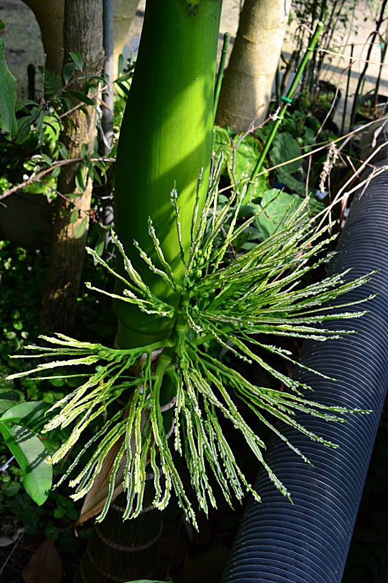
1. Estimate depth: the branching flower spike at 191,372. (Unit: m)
1.30m.
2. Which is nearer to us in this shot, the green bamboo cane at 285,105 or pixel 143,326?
Pixel 143,326.
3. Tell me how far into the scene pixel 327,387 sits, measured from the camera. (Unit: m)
1.53m.
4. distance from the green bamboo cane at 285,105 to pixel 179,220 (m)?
0.57m.
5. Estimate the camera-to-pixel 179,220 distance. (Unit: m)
1.30m.
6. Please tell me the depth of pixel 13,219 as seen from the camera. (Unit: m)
2.46m.
